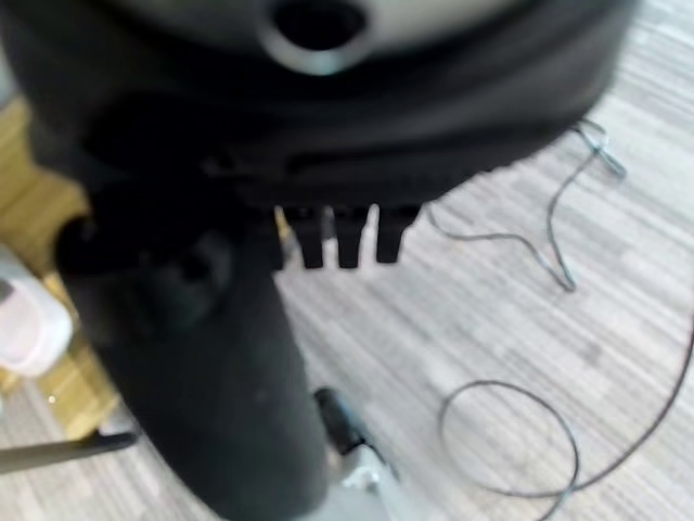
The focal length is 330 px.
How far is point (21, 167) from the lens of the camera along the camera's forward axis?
0.407 meters

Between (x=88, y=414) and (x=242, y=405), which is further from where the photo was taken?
(x=88, y=414)

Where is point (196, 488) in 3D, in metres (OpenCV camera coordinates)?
(-0.041, 0.060, 0.089)

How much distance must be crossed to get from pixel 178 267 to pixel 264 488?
0.073 meters

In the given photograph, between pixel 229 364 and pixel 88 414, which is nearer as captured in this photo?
pixel 229 364

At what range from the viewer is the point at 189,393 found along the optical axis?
73mm

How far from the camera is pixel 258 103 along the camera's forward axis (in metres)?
0.047

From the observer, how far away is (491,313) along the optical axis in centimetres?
54.9

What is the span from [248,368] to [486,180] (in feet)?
2.122

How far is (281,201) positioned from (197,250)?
1.9 cm

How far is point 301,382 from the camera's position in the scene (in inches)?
3.84

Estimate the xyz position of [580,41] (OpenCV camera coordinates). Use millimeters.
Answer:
(32, -31, 44)

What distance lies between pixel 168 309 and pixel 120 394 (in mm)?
31

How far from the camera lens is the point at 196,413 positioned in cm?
7.6

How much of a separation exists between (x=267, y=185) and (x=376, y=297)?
53.5 cm

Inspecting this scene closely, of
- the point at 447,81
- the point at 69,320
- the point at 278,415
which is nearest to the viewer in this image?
the point at 447,81

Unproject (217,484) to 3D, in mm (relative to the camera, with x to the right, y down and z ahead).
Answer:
(-35, 58, 88)

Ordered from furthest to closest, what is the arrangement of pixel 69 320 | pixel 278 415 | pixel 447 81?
1. pixel 69 320
2. pixel 278 415
3. pixel 447 81

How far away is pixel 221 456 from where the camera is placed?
0.272 ft

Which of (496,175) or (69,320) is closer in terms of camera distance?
(69,320)

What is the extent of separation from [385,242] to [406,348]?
1.521ft

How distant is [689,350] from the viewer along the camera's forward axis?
483 mm

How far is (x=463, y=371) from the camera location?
1.738 feet
